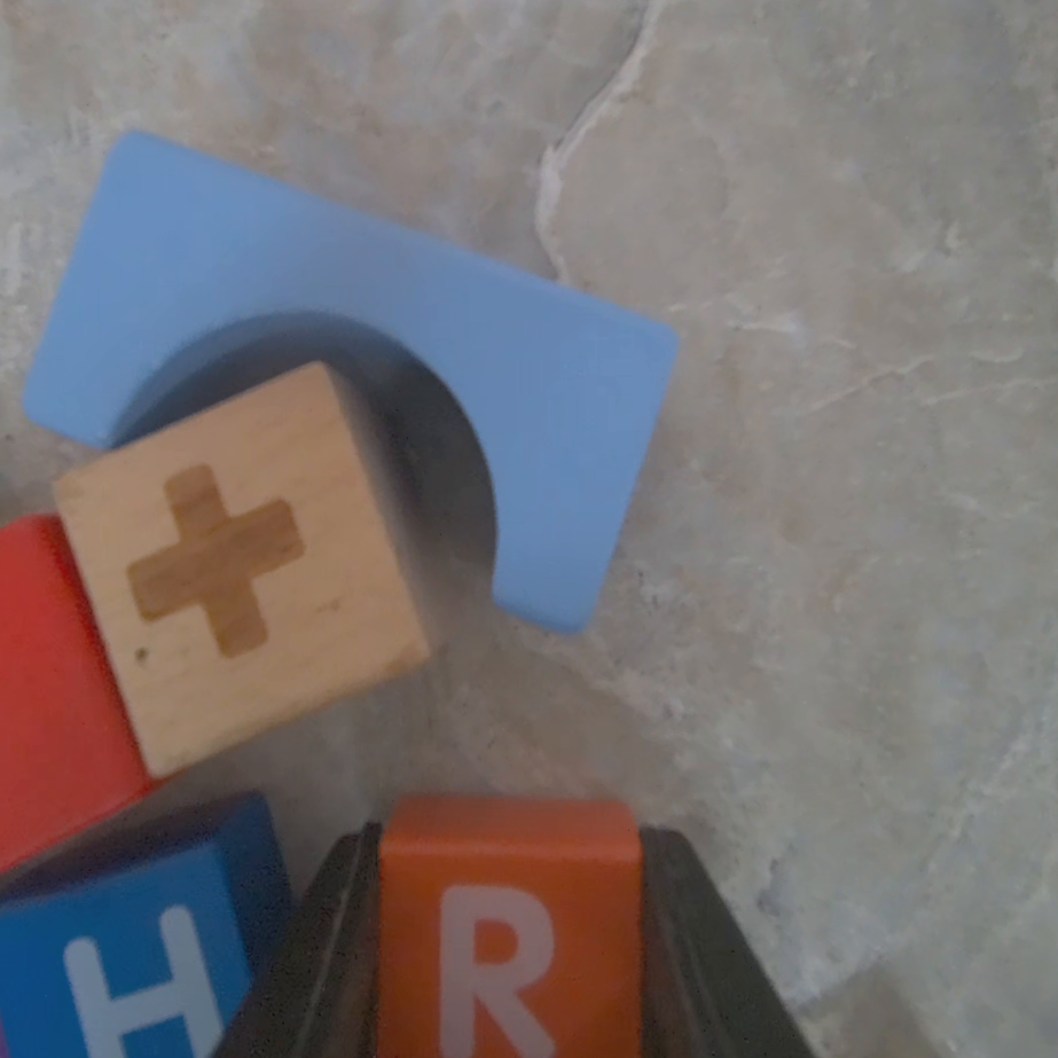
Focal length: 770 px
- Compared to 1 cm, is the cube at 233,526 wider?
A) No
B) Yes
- B
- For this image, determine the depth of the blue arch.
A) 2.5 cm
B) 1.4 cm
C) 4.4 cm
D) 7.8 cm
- D
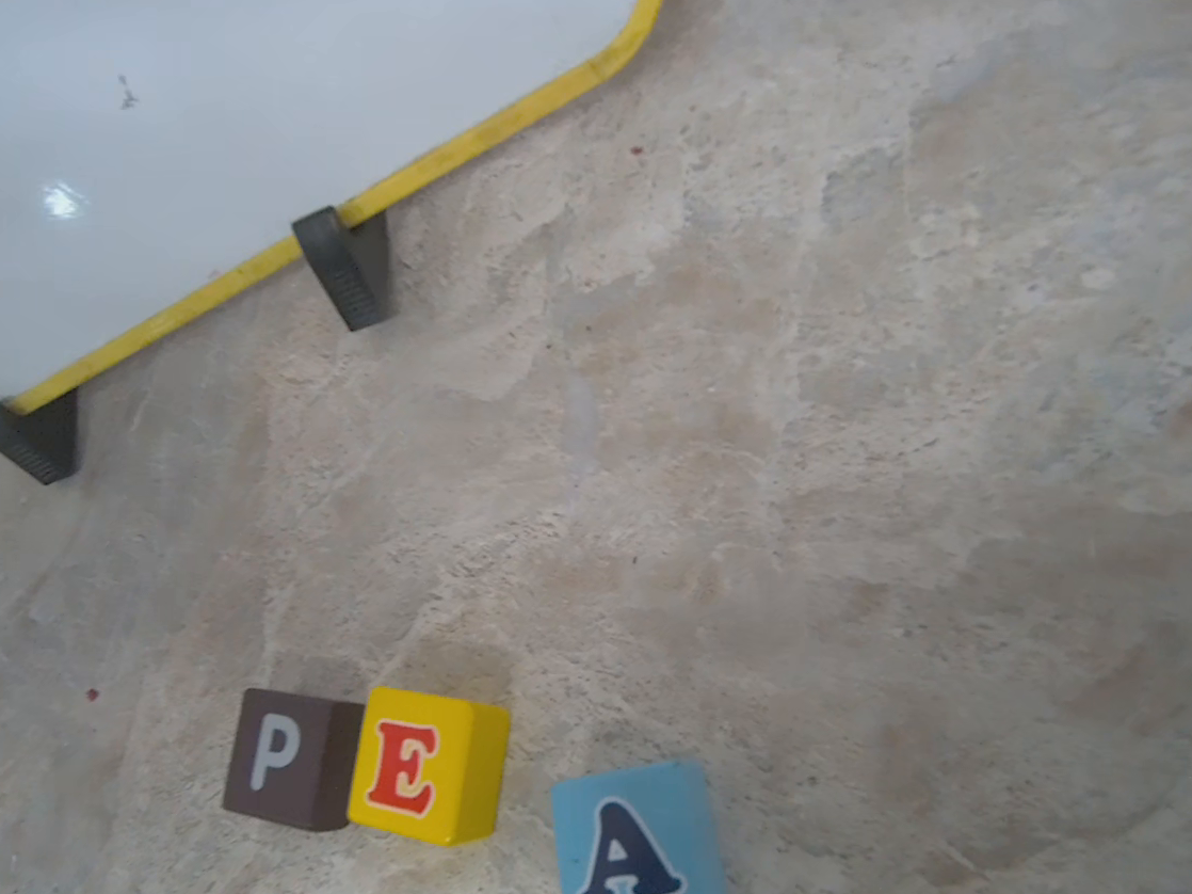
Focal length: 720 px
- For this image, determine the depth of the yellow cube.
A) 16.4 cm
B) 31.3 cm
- A
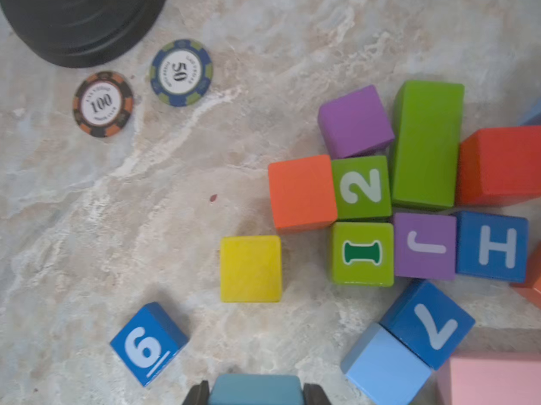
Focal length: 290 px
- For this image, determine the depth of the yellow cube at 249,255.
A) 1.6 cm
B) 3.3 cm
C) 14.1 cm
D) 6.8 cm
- C
